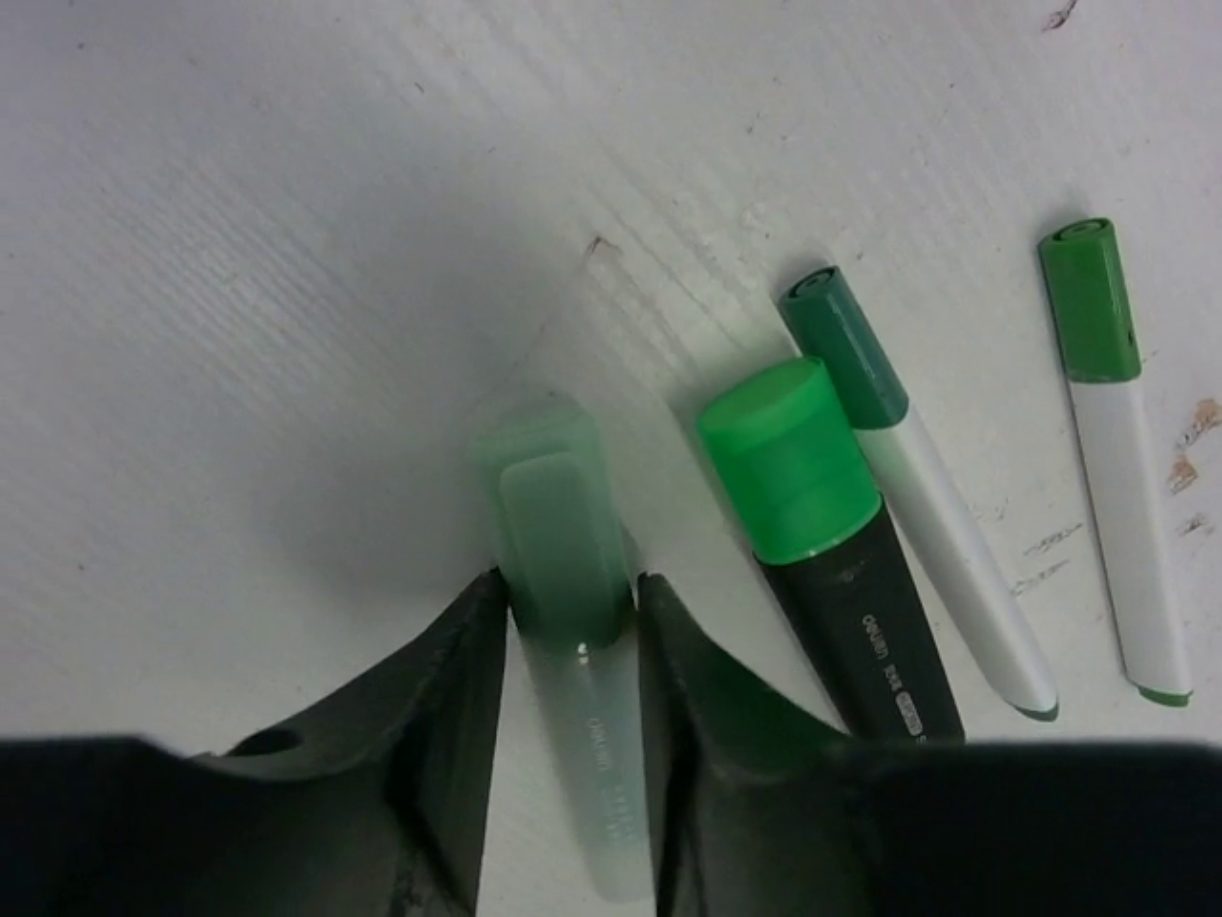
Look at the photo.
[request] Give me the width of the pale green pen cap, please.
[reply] 2.2 cm
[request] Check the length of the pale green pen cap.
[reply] 4.6 cm
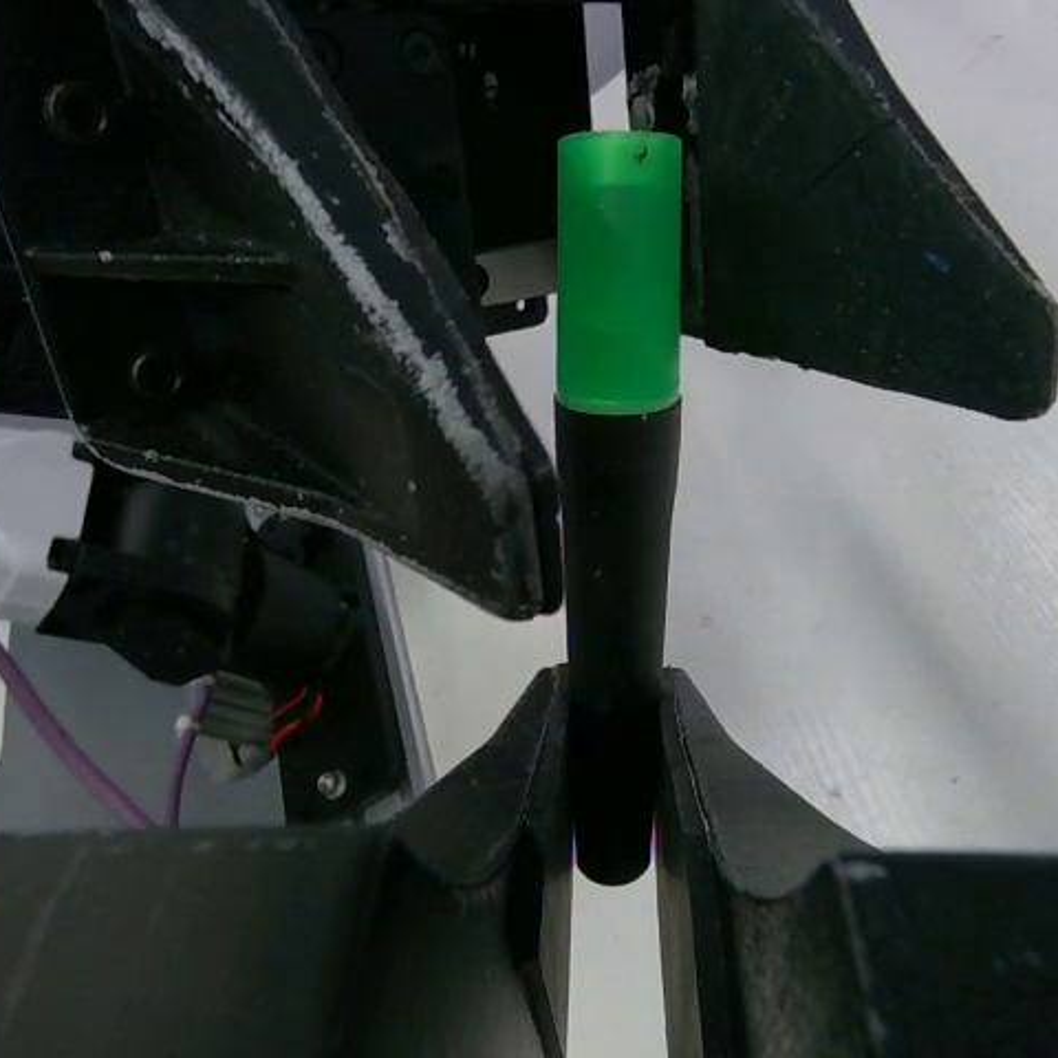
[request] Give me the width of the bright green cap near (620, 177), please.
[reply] 1.4 cm
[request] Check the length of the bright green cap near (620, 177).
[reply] 3.0 cm
